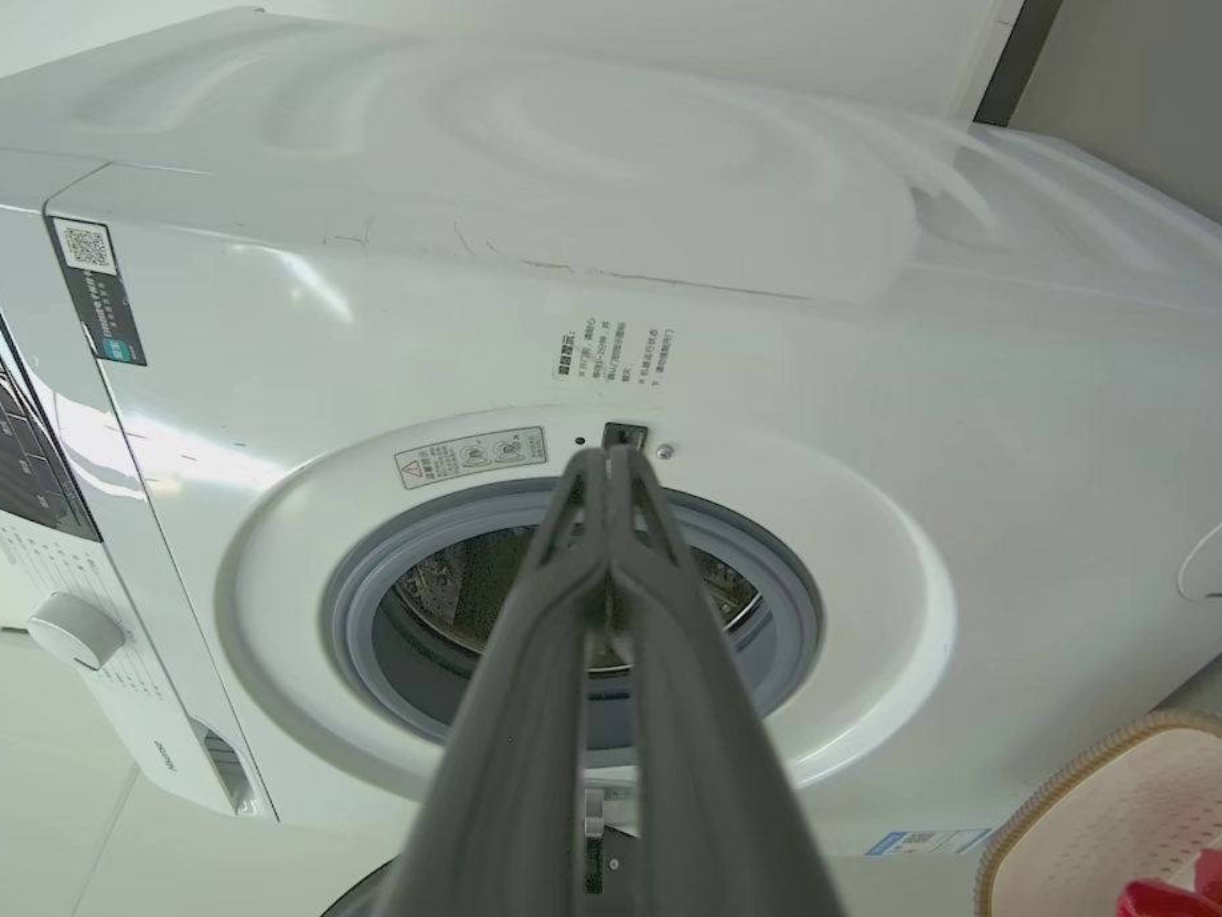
1. How far should the jaws open to grab the white control dial?
Options: 3cm | 5cm | 10cm | 18cm
5cm
2. What's the length of the vector from the basket at <1186, 785> to the white control dial at <73, 632>?
Options: 40cm | 72cm
72cm
